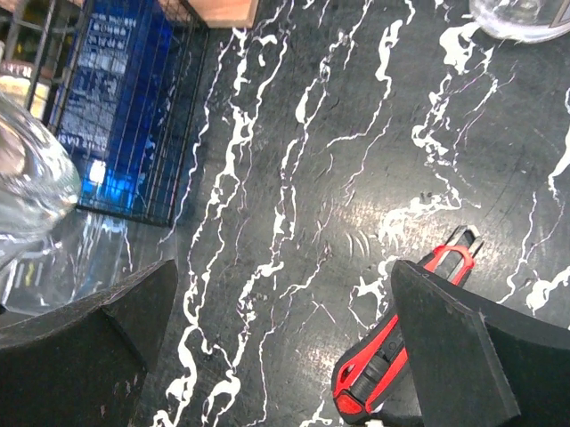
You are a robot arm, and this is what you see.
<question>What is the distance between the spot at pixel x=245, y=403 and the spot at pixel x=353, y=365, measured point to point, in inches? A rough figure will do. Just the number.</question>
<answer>4</answer>
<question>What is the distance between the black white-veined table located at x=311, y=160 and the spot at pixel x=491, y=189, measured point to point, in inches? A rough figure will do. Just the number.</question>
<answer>5</answer>
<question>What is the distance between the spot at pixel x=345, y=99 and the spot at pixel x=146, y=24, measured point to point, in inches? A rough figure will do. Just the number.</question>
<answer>7</answer>
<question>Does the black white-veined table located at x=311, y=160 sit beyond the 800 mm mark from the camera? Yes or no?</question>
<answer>No.</answer>
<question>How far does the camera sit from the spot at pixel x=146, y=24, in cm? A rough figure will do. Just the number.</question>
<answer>33</answer>
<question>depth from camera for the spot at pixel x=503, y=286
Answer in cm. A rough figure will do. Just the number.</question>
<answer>26</answer>
